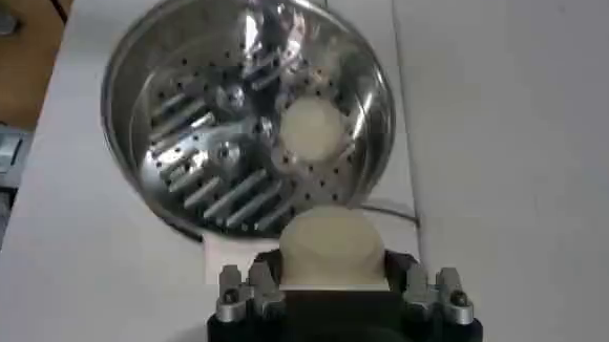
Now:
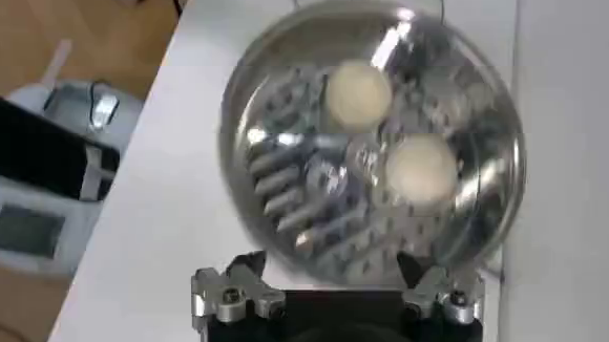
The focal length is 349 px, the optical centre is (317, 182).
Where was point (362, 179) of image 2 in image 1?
[261, 145]
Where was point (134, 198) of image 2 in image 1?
[41, 219]
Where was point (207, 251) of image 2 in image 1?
[129, 256]
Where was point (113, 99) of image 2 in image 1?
[15, 139]
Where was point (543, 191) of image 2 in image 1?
[439, 141]
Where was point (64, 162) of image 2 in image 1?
out of view
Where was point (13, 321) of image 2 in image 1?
out of view
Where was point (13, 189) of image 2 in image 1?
out of view
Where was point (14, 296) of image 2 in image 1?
out of view
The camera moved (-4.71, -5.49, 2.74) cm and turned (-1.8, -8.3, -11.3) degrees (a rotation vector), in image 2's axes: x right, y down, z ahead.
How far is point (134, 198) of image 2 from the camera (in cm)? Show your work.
Match in image 1: (41, 219)
Lens distortion: small
Without the rotation = (41, 219) rotated by (1.8, 8.3, 11.3) degrees = (114, 160)
Shift in y = 160 - 198 = -38 px
Pixels from centre = 160 - 182 = -22 px
Depth = (focal length * move down - pixels from centre * move ahead) / shift = (349 * (-5.49) - (-22) * 2.74) / (-38) = (-1916.01 - (-60.28)) / (-38) = -1855.73 / (-38) = 48.8 cm
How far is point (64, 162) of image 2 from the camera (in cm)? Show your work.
Match in image 1: out of view, so can't triangulate
Depth by eye ~ 89.8 cm
